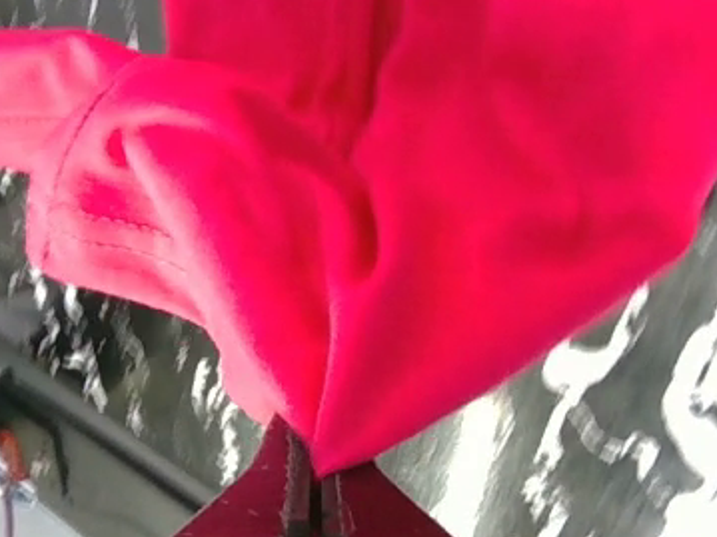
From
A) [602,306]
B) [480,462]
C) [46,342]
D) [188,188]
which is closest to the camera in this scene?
[188,188]

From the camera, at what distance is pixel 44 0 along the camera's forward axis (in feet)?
1.17

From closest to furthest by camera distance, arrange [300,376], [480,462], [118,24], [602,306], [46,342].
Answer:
1. [300,376]
2. [602,306]
3. [480,462]
4. [118,24]
5. [46,342]

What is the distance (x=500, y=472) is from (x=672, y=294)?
10.6cm

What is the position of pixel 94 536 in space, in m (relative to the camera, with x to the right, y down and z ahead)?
(-0.199, 0.202, 0.570)

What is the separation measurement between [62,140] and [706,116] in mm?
157

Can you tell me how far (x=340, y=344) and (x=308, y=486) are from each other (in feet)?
0.12

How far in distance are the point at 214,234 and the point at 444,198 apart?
2.79 inches

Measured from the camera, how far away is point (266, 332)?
0.14m

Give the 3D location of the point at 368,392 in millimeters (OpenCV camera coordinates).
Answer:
(2, 21, 132)

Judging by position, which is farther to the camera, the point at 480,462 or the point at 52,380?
the point at 52,380

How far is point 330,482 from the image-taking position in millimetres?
103

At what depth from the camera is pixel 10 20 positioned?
1.238 feet

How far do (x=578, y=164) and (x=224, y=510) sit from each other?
154 millimetres

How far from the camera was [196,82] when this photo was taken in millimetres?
171

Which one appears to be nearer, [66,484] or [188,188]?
[188,188]

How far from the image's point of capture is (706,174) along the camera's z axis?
0.21 meters

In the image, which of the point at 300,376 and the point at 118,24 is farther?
the point at 118,24

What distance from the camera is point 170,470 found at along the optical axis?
1.528 feet

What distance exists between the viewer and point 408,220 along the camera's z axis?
18.2cm

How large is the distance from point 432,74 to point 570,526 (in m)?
0.18

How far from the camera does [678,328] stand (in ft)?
0.78

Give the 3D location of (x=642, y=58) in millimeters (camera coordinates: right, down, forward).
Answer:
(72, -53, 205)
